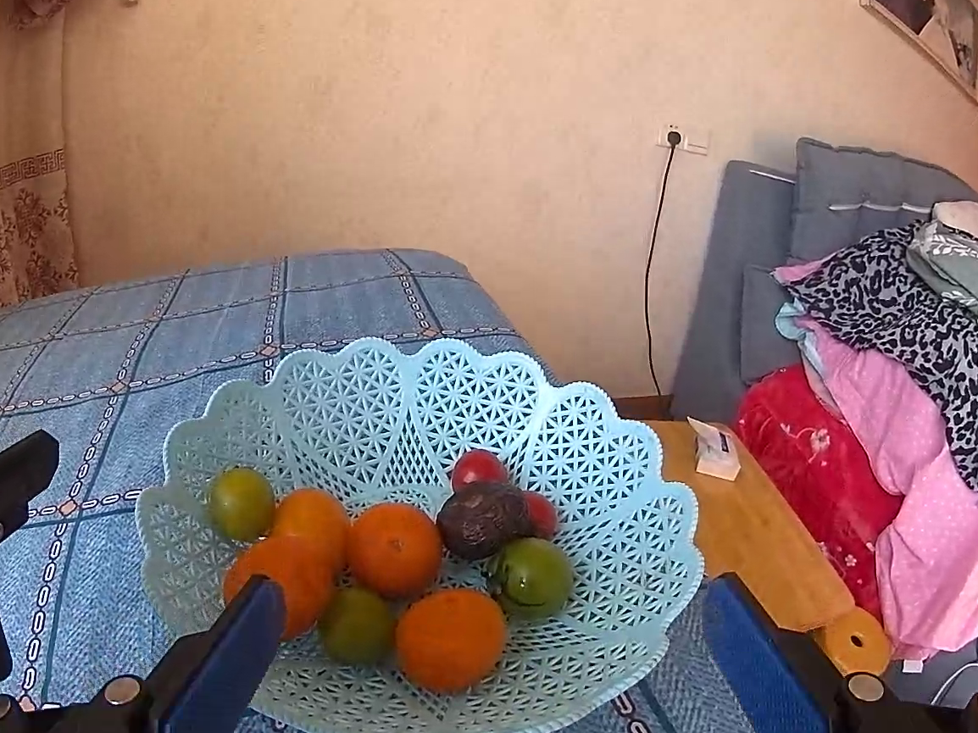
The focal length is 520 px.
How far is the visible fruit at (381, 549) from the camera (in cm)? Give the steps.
Actual size ≈ 3.7 cm
Edges: (347, 546), (443, 557)
Size in the image = √((443 - 347)² + (557 - 546)²) = 97 px
Distance from the camera = focal length · actual size / size in the image = 520 · 3.7 / 97 = 19.8 cm
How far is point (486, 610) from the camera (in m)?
0.173
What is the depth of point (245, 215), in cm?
103.1
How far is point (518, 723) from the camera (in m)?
0.128
